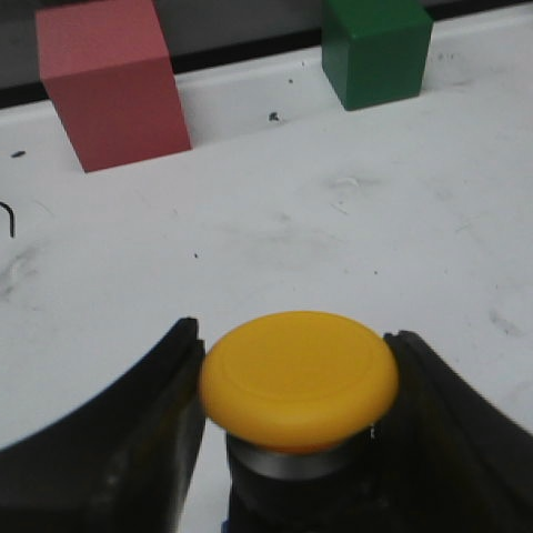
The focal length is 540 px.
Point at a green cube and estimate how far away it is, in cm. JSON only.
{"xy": [374, 39], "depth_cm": 29.6}
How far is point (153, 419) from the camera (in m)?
0.08
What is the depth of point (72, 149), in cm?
31.0
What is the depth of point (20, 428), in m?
0.21
